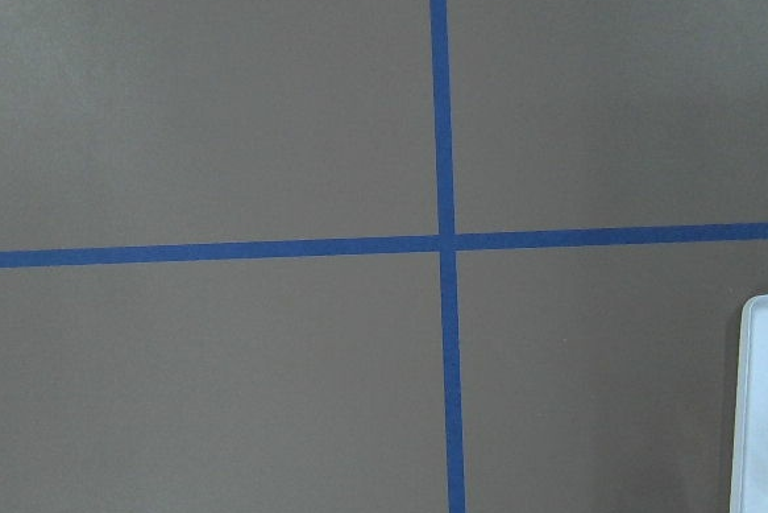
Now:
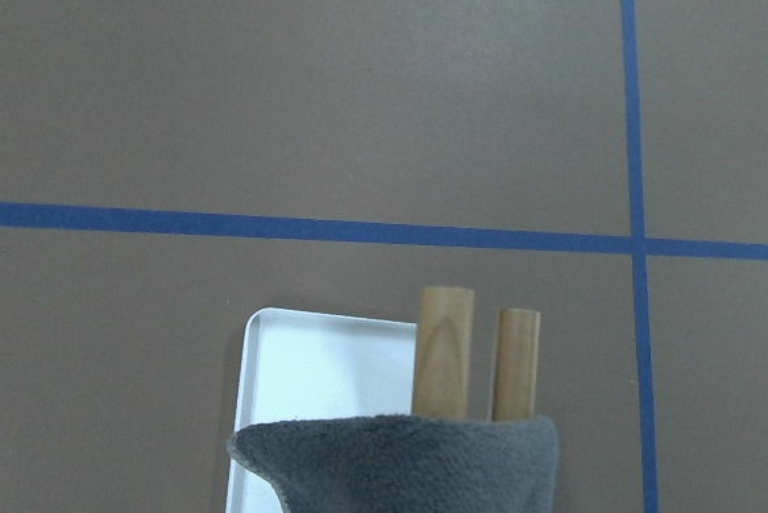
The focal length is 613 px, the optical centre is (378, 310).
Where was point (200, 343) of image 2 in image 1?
[709, 322]
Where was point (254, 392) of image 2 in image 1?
[752, 357]
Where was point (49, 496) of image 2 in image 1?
[614, 426]
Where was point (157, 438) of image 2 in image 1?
[682, 390]
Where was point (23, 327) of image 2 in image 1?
[593, 313]
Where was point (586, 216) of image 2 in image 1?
out of view
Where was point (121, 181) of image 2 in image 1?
[650, 207]
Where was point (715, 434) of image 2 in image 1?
out of view
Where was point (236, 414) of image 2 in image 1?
[738, 374]
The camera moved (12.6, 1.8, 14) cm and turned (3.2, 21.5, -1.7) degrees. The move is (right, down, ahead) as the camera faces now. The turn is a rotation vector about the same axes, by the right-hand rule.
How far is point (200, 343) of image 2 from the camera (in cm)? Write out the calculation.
Match in image 1: (709, 322)
Lens distortion: small
Without the rotation = (709, 322) rotated by (-3.2, -21.5, 1.7) degrees = (451, 359)
Shift in x = 451 - 200 = 251 px
Pixels from centre = 451 - 378 = 73 px
Depth = (focal length · move right - pixels from centre · move ahead) / shift = (613 · 12.6 - 73 · 14) / 251 = (7723.8 - 1022) / 251 = 6701.8 / 251 = 26.7 cm
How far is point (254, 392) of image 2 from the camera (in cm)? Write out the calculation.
Match in image 1: (752, 357)
Lens distortion: small
Without the rotation = (752, 357) rotated by (-3.2, -21.5, 1.7) degrees = (484, 390)
Shift in x = 484 - 254 = 230 px
Pixels from centre = 484 - 378 = 106 px
Depth = (focal length · move right - pixels from centre · move ahead) / shift = (613 · 12.6 - 106 · 14) / 230 = (7723.8 - 1484) / 230 = 6239.8 / 230 = 27.1 cm
